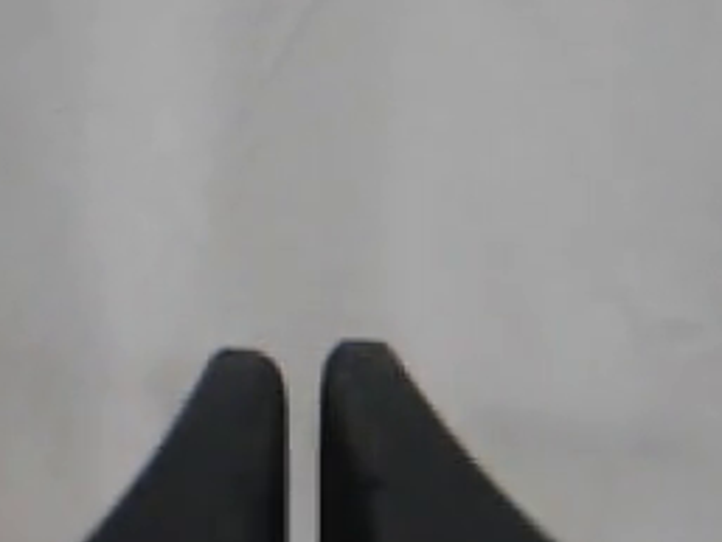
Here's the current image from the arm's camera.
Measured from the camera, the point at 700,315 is 73.0cm away.
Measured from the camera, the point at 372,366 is 11.4cm away.
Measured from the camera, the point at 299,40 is 70.6cm away.
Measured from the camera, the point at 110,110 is 71.8cm away.
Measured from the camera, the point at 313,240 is 73.0cm away.
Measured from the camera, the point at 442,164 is 71.8cm away.
